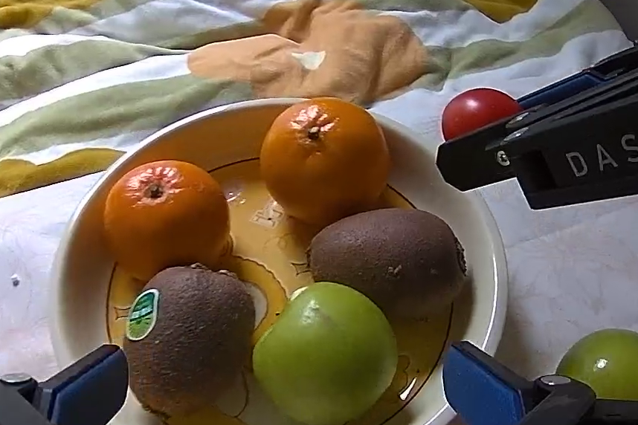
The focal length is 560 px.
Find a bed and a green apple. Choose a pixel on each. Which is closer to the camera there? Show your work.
Bed: at (627, 260), depth: about 25.8 cm
Green apple: at (326, 353), depth: about 18.8 cm
Comparison: 18.8 < 25.8
Answer: green apple
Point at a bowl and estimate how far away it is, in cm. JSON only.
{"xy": [486, 246], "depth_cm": 23.3}
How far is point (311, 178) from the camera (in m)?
0.24
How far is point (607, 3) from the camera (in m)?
0.87
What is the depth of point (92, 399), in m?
0.12
